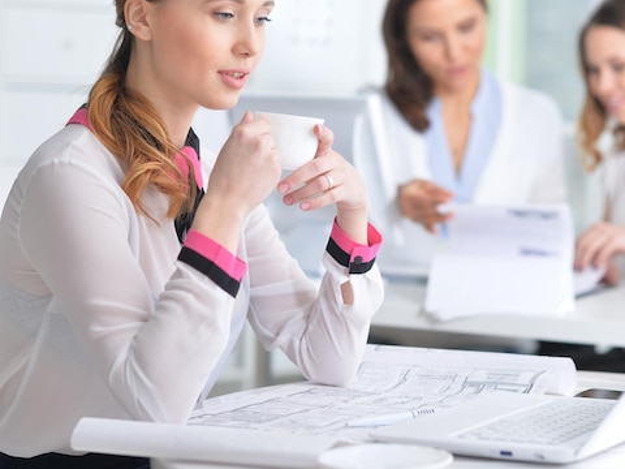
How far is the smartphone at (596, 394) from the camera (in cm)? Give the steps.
Opposite edges: (579, 392), (621, 395)
Physical span parallel to the image plane ≈ 5.2 cm
Apparent span = √((621 − 579)² + (395 − 392)²) = 42 px
Focal length ≈ 2160 px
Depth = focal length × physical span / apparent span = 2160 × 5.2 / 42 = 267.4 cm
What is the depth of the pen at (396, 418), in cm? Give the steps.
Opposite edges: (346, 424), (435, 410)
Physical span parallel to the image plane ≈ 10.3 cm
Apparent span = √((435 − 346)² + (424 − 410)²) = 90 px
Depth = focal length × physical span / apparent span = 2160 × 10.3 / 90 = 247.2 cm
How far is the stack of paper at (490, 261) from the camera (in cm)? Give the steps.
Opposite edges: (429, 269), (573, 270)
Physical span parallel to the image plane ≈ 24.0 cm
Apparent span = √((573 − 429)² + (270 − 269)²) = 144 px
Depth = focal length × physical span / apparent span = 2160 × 24.0 / 144 = 360.0 cm
